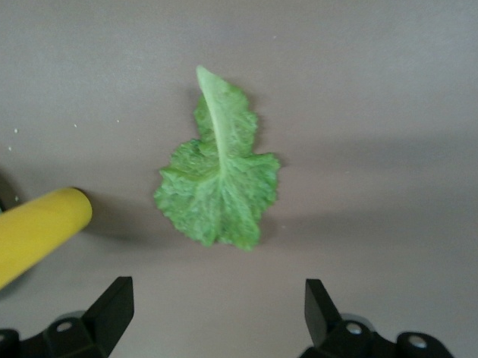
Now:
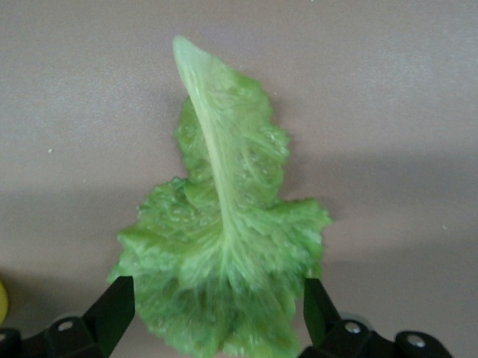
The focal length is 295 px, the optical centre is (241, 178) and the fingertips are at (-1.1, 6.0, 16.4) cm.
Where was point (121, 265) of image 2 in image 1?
[162, 187]
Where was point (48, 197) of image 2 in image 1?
[115, 148]
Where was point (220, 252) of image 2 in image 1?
[218, 180]
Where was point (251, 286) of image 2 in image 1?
[235, 201]
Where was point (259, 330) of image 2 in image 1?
[239, 228]
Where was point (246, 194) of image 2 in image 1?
[233, 149]
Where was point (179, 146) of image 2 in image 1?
[195, 120]
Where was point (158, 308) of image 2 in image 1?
[181, 214]
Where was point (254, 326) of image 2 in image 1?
[237, 226]
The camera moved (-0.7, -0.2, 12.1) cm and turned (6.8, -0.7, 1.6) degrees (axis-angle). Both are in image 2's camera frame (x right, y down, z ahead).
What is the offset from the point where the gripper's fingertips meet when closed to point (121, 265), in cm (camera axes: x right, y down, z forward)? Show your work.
Match in image 1: (162, 187)
Lens distortion: small
With the camera's turn undone = (162, 187) rotated by (-6.8, 0.7, -1.6) degrees = (166, 224)
Disparity in x = 166 - 121 = 45 px
Pixels from centre = 166 - 241 = -75 px
Depth = (focal length * move right - pixels from centre * move ahead) / disparity = (295 * (-0.7) - (-75) * 12.1) / 45 = (-206.5 - (-907.5)) / 45 = 701 / 45 = 15.6 cm
Right of the camera = (x - centre x) * depth / focal length = (121 - 241) * 15.6 / 295 = -6.3 cm
Down from the camera = (y - centre y) * depth / focal length = (265 - 178) * 15.6 / 295 = 4.6 cm
Offset = (right, down, depth) - fingertips = (-6.3, 4.6, 15.6) - (-1.1, 6.0, 16.4) = (-5.2, -1.4, -0.8) cm
Is that point where the fingertips would close? no
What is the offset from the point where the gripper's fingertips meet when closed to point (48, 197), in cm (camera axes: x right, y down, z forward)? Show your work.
Match in image 1: (115, 148)
Lens distortion: small
With the camera's turn undone = (115, 148) rotated by (-6.8, 0.7, -1.6) degrees = (119, 187)
Disparity in x = 119 - 48 = 71 px
Pixels from centre = 119 - 241 = -122 px
Depth = (focal length * move right - pixels from centre * move ahead) / disparity = (295 * (-0.7) - (-122) * 12.1) / 71 = (-206.5 - (-1476.2)) / 71 = 1269.7 / 71 = 17.9 cm
Right of the camera ≈ -11.9 cm
Down from the camera ≈ 1.2 cm
Offset = (right, down, depth) - fingertips = (-11.9, 1.2, 17.9) - (-1.1, 6.0, 16.4) = (-10.8, -4.8, 1.5) cm
Is that point where the fingertips would close? no
